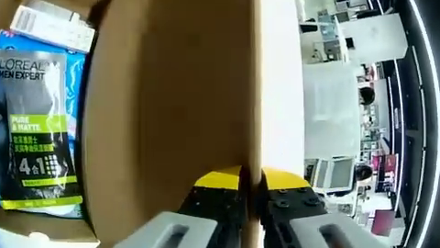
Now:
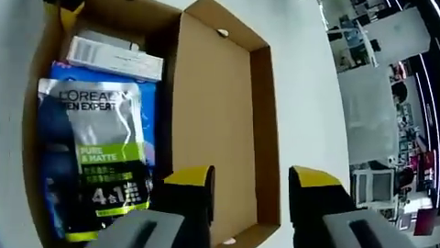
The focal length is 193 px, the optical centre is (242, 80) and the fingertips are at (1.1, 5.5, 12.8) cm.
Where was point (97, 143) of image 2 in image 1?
[25, 113]
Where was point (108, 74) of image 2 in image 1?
[43, 44]
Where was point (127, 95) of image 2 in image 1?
[56, 66]
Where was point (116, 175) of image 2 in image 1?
[39, 146]
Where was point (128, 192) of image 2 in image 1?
[49, 164]
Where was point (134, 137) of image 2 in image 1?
[57, 109]
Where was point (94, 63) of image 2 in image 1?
[31, 32]
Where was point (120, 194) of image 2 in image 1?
[42, 165]
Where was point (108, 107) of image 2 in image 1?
[37, 76]
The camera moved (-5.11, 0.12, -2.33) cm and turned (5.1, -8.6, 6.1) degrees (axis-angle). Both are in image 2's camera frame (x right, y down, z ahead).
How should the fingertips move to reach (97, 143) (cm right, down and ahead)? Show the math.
Match in image 1: (25, 113)
Lens distortion: too large to triangulate
Depth ≈ 14.3 cm
Right of the camera ≈ -14.3 cm
Down from the camera ≈ 6.2 cm
From the fingertips = (right, down, depth) - fingertips = (-14.3, 6.2, 14.3) - (1.1, 5.5, 12.8) = (-15.4, 0.7, 1.5) cm
Between the fingers? no
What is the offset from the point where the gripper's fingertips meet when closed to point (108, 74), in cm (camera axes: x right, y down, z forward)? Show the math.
Match in image 1: (43, 44)
Lens distortion: too large to triangulate
Depth ≈ 17.4 cm
Right of the camera ≈ -14.6 cm
Down from the camera ≈ -0.6 cm
From the fingertips = (right, down, depth) - fingertips = (-14.6, -0.6, 17.4) - (1.1, 5.5, 12.8) = (-15.7, -6.1, 4.6) cm
Between the fingers? no
